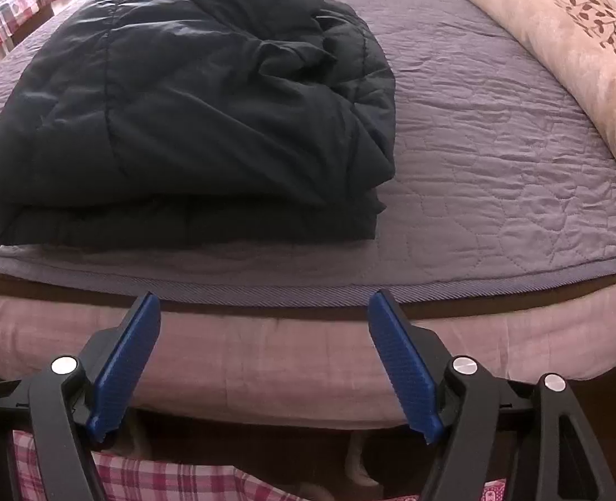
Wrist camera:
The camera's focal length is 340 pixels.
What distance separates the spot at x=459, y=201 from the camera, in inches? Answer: 9.2 in
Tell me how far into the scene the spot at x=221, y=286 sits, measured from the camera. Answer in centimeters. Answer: 19.5 cm
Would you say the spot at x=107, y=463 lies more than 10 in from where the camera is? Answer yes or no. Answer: no
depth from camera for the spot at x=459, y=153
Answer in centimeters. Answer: 26.2 cm
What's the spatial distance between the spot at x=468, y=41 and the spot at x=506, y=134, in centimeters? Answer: 22.6 cm
